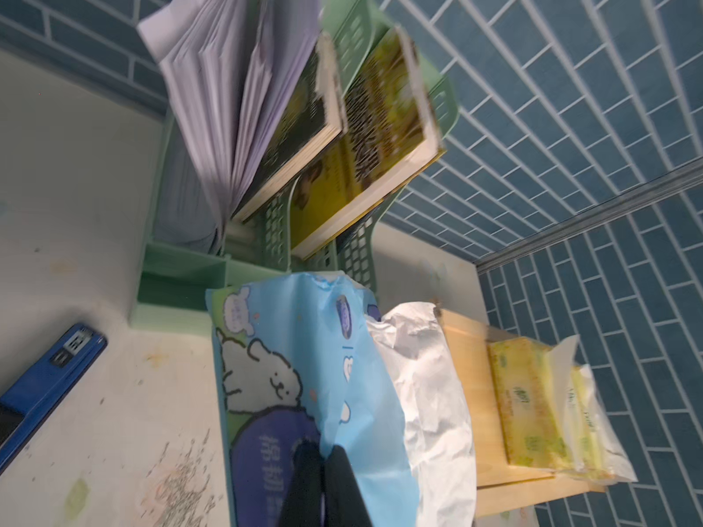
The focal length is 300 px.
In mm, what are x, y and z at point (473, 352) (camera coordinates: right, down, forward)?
(140, 99, 355)

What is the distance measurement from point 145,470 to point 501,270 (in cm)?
93.2

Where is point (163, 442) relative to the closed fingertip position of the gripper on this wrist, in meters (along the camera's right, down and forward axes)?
(-0.196, 0.127, 0.202)

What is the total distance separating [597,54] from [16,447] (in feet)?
2.56

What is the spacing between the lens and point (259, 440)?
0.279 ft

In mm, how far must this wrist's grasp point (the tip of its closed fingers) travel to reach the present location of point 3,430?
286

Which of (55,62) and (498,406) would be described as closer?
(498,406)

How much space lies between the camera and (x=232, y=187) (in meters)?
0.28

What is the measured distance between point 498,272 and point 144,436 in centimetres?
92.4

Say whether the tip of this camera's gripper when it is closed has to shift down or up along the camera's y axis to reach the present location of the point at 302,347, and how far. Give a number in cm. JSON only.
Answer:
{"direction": "up", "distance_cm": 3.2}

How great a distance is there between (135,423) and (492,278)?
0.92 meters

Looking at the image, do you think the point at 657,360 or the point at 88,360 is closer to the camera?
the point at 88,360

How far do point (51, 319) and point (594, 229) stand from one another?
104.6 cm

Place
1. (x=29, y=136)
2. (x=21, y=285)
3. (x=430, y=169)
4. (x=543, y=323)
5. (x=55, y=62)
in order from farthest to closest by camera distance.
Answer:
(x=543, y=323)
(x=430, y=169)
(x=55, y=62)
(x=29, y=136)
(x=21, y=285)

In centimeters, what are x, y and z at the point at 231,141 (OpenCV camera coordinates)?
(-10.1, -9.4, 24.2)

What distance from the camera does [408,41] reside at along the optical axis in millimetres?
371

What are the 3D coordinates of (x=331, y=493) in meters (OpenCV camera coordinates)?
(-0.005, 0.051, 0.067)

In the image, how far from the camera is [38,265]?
0.923 ft

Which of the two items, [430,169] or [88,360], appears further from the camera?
[430,169]

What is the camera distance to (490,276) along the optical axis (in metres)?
0.94

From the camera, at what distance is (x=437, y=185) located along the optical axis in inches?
26.80

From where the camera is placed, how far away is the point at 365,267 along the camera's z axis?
0.52m

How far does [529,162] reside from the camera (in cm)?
64.7

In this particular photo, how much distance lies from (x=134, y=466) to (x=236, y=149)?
1.025 feet

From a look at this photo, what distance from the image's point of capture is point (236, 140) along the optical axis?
0.809 ft

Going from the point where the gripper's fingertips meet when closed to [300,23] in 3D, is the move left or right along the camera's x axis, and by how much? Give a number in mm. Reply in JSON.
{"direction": "left", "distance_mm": 27}

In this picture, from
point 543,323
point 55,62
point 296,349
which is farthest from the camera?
point 543,323
